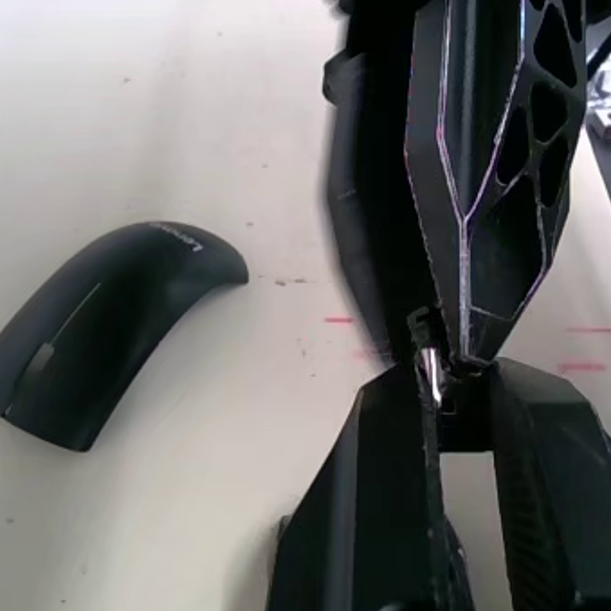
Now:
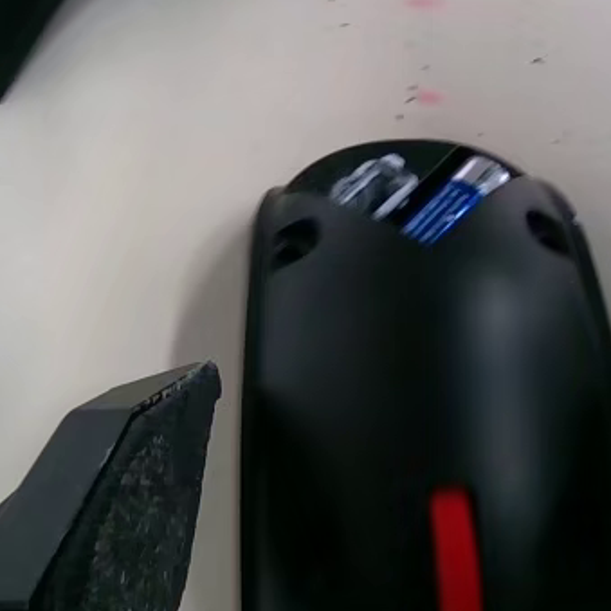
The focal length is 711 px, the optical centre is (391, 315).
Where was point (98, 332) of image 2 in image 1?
out of view
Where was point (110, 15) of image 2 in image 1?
[154, 372]
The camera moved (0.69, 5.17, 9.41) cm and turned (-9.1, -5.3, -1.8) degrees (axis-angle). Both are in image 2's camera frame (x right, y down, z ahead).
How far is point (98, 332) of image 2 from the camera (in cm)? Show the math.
Same point in image 1: out of view, so can't triangulate
Estimated depth ≈ 13.0 cm
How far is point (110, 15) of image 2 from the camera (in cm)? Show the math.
Same point in image 1: (154, 372)
Lens distortion: small
Corrected for the turn = (154, 372) rotated by (9.1, 5.3, 1.8) degrees = (225, 252)
Disparity in y = 252 − 15 = 237 px
Pixels from centre = 252 − 315 = -63 px
Depth = (focal length × move down − pixels from centre × move ahead) / disparity = (711 × 5.17 − (-63) × 9.41) / 237 = (3675.87 − (-592.83)) / 237 = 4268.7 / 237 = 18.0 cm
